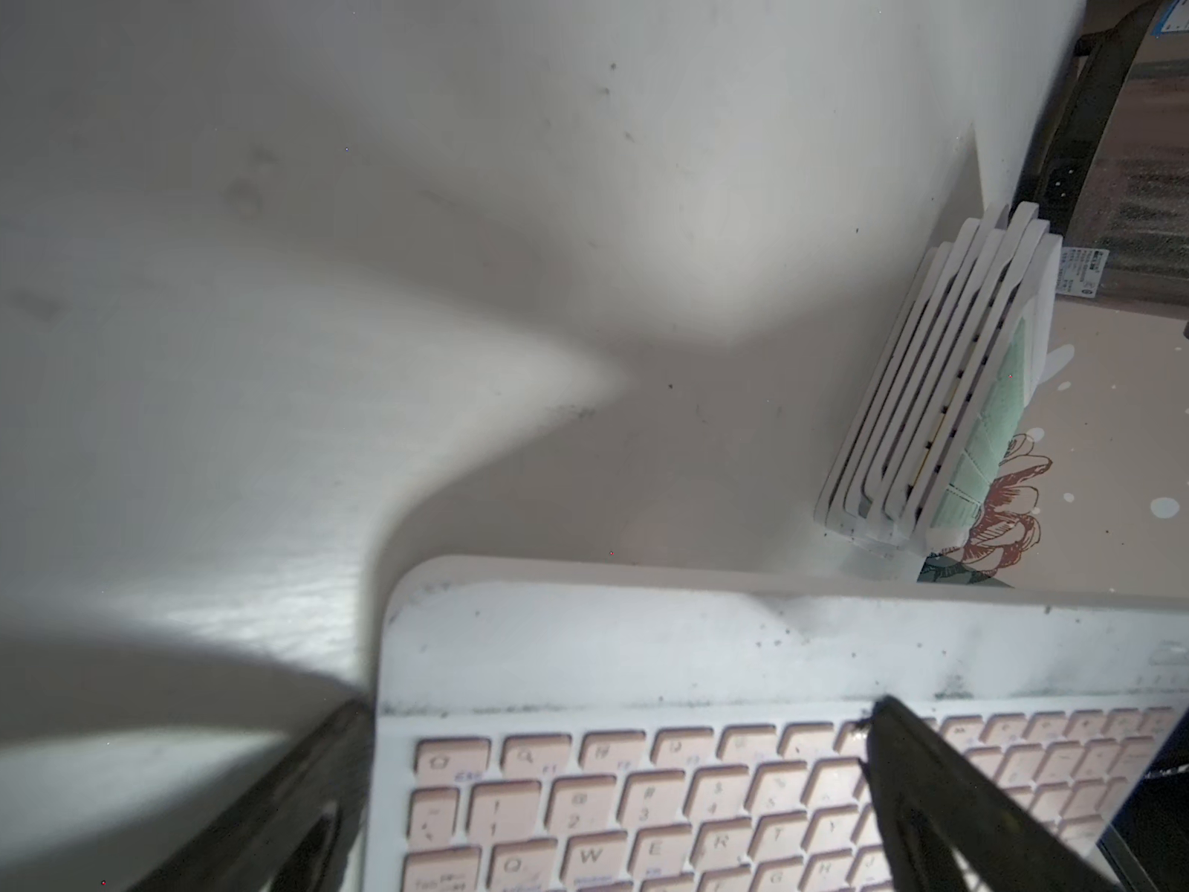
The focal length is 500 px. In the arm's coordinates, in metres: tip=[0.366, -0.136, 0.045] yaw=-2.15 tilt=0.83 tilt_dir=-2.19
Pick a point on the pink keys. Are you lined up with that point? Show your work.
Pink keys: pixel (600, 818)
Going straight down, the gripper lands at: (606, 710)
Gap right in the picture ≈ -0.004 m
Gap up in the picture ≈ -0.027 m
Picture right, in the arm's axes = (cos(yaw), sin(yaw)) = (cos(-2.15), sin(-2.15)) = (-0.547, -0.837)
Picture up, in the arm's axes = (-sin(yaw), cos(yaw)) = (0.837, -0.547)
Move = gap right · picture right + gap up · picture up = -0.004 · (-0.547, -0.837) + (-0.027) · (0.837, -0.547) = (-0.020, 0.018) m
Target = tip + move = (0.366, -0.136) + (-0.020, 0.018) = (0.346, -0.118) m
Length of the move = √((-0.020)² + 0.018²) = 0.027 m
Lined up (within 0.02 m)? 0.027 ≥ 0.02, so no
